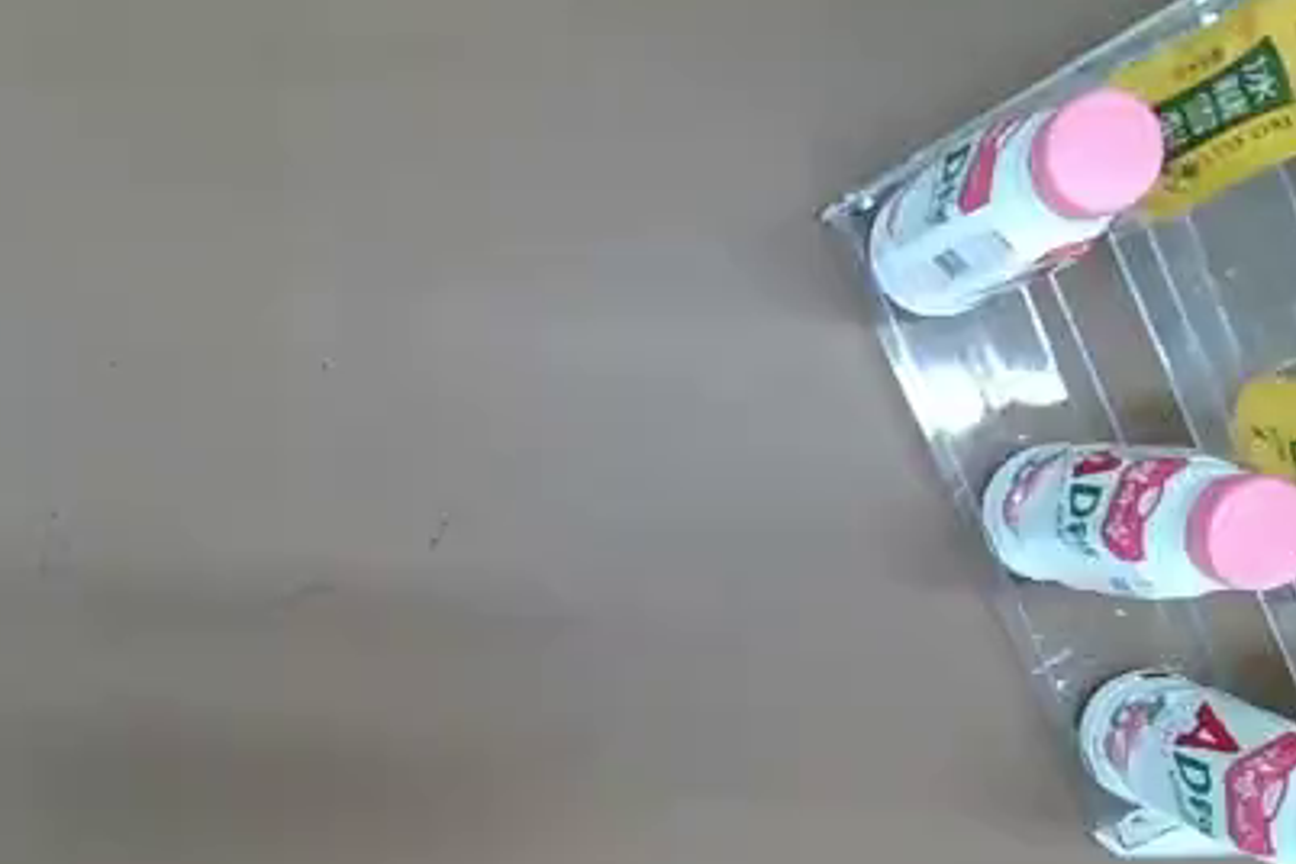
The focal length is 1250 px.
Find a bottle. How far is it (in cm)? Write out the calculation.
Location: (1181, 749)
Edges: (1238, 847), (1294, 723)
Span in the image = sqrt((1294 - 1238)^2 + (847 - 723)^2) = 136 px
True span: about 5.3 cm
Depth = focal length * true span / span in the image = 1250 * 5.3 / 136 = 48.7 cm
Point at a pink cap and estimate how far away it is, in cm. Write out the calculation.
Location: (1097, 159)
Edges: (1056, 113), (1140, 197)
Span in the image = sqrt((1140 - 1056)^2 + (197 - 113)^2) = 119 px
True span: about 3.9 cm
Depth = focal length * true span / span in the image = 1250 * 3.9 / 119 = 41.0 cm
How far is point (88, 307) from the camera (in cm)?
60.6
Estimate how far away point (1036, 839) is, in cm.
63.2
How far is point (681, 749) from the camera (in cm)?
62.9
